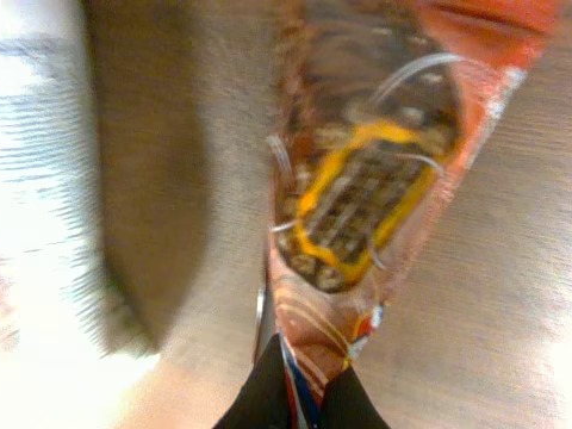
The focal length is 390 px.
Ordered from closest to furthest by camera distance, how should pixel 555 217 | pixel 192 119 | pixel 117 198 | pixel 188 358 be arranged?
1. pixel 555 217
2. pixel 192 119
3. pixel 117 198
4. pixel 188 358

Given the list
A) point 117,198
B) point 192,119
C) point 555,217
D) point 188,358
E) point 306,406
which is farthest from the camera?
point 188,358

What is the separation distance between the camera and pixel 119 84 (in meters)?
0.131

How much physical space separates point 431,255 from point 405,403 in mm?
70

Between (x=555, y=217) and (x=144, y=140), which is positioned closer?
(x=555, y=217)

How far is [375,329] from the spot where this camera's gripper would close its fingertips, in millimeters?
57

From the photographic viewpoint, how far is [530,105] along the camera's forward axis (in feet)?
0.318

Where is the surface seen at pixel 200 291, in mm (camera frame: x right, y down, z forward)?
(-35, 32, 160)

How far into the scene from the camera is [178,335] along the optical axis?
17.6cm

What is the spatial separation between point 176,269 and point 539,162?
13.2 centimetres

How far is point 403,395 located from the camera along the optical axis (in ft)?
0.500

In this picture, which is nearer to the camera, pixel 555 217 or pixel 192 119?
pixel 555 217

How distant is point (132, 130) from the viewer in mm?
137

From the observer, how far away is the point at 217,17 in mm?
111

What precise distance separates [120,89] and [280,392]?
4.40 inches

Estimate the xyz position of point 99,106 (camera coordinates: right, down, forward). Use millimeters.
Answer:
(-65, -38, 137)

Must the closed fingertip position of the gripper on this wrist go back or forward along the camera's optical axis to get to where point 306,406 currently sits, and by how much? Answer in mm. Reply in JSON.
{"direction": "back", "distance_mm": 33}

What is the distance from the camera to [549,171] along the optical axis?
0.335 ft

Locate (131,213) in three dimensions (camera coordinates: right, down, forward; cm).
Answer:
(-6.0, 0.0, 15.4)

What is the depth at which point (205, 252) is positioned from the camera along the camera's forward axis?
0.495ft

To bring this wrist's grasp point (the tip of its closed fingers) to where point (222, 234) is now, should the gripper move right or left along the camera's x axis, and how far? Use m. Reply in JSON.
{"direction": "left", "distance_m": 0.027}

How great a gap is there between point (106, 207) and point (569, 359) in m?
0.176

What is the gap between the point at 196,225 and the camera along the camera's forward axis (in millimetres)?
147

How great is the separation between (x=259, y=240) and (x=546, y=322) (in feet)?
0.327

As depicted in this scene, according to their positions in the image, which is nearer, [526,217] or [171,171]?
[526,217]

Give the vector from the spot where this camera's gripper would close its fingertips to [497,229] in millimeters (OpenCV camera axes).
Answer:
(60, -30, 18)
